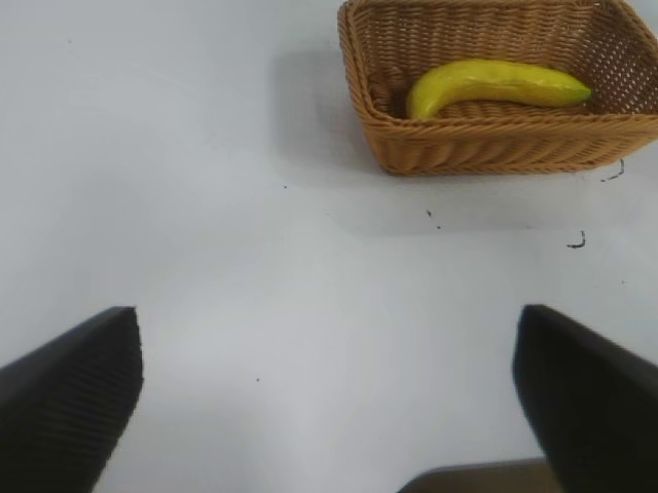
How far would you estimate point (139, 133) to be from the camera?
445 mm

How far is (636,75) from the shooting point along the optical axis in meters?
0.437

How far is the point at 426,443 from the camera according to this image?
30.9 centimetres

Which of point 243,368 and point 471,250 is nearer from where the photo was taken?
point 243,368

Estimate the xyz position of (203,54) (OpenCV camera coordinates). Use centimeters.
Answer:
(-12.7, -17.1, 51.1)

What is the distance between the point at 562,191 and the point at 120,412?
0.401 meters

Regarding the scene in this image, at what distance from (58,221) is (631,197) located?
44.6 cm

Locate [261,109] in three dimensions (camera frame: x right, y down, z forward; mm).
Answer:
(-66, -110, 473)

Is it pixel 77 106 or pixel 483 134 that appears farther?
pixel 77 106

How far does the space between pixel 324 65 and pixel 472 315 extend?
288 mm

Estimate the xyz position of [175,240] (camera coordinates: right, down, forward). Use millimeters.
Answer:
(-115, 6, 384)

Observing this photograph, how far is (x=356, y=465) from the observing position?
300 mm

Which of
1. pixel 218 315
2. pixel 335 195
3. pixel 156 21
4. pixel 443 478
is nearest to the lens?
pixel 443 478

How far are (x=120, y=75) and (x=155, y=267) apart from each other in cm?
21.7

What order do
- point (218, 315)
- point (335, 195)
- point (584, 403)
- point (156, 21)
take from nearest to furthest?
point (584, 403), point (218, 315), point (335, 195), point (156, 21)

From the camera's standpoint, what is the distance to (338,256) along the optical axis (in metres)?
0.383

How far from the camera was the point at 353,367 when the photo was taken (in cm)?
33.4

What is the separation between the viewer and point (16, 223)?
385 millimetres

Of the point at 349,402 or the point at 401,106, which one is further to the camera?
the point at 401,106

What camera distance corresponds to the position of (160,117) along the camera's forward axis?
1.500ft

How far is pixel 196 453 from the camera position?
0.299 meters

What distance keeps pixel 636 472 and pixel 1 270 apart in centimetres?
39.0

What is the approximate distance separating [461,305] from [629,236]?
155 mm
